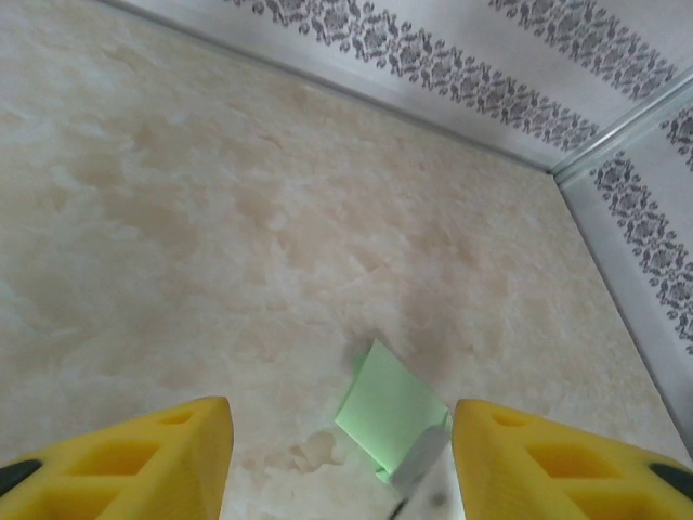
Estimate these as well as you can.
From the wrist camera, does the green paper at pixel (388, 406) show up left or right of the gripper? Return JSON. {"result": "right"}
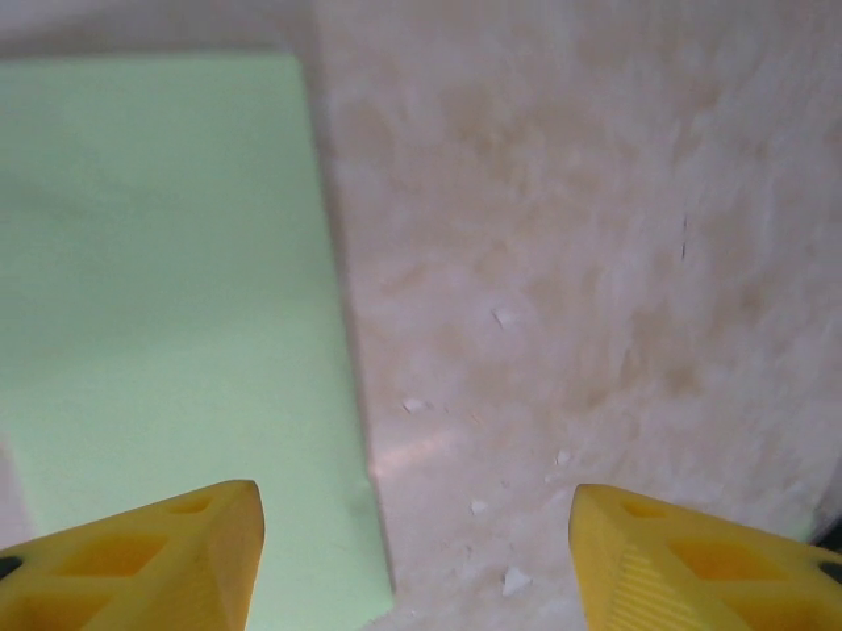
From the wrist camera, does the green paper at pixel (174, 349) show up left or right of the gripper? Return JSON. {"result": "left"}
